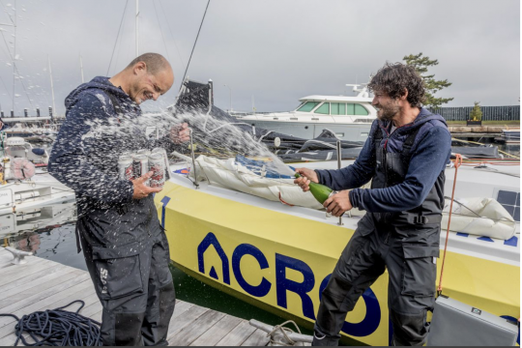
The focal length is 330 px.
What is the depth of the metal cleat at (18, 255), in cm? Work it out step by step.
Opposite edges: (4, 247), (32, 255)
Physical span ≈ 34.6 cm
Apparent span = √((32 − 4)² + (255 − 247)²) = 29 px
Distance from the camera = focal length × physical span / apparent span = 330 × 34.6 / 29 = 393.7 cm
